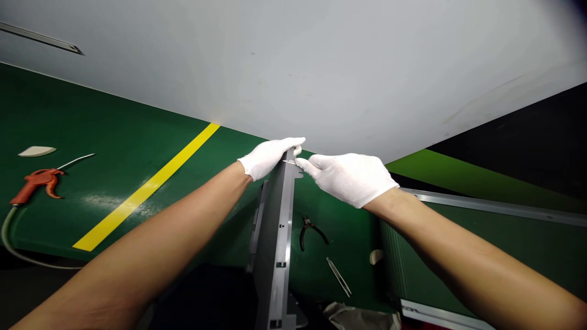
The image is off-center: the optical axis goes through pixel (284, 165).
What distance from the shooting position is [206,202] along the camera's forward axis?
208 mm

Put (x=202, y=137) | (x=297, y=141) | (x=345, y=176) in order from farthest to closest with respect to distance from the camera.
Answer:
(x=202, y=137), (x=297, y=141), (x=345, y=176)

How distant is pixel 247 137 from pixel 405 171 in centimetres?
109.6

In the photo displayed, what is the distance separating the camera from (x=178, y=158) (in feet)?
1.967

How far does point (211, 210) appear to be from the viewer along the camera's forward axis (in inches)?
8.14

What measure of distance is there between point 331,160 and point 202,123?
74.5 cm

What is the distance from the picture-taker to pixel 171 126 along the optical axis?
64.0cm

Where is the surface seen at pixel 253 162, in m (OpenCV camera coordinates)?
(-0.051, -0.007, 0.241)

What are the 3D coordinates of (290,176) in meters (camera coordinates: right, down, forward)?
(0.009, 0.024, 0.237)

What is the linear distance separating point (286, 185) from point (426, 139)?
70.7cm

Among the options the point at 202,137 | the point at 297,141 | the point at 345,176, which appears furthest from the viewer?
the point at 202,137

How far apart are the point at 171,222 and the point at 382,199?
0.263 meters

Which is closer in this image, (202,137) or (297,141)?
(297,141)

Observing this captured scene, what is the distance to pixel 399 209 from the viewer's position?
168 millimetres

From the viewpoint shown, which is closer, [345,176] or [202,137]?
[345,176]

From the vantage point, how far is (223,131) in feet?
2.378

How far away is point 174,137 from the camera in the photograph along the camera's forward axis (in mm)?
626

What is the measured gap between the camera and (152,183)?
0.532 meters

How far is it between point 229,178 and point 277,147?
0.102 meters

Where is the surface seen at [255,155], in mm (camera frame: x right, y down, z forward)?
(-49, -24, 248)

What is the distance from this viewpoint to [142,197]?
0.499 metres

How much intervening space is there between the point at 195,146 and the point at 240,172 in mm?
534
